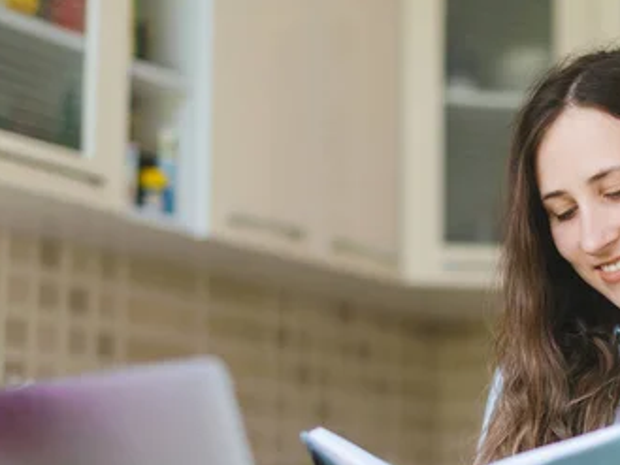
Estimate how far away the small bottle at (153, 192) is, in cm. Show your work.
Endpoints: (153, 165), (153, 212)
True size ≈ 6.0 cm
Size in pixels = 212 - 165 = 47 px
Focal length ≈ 2390 px
Depth = focal length * true size / size in pixels = 2390 * 6.0 / 47 = 305.1 cm
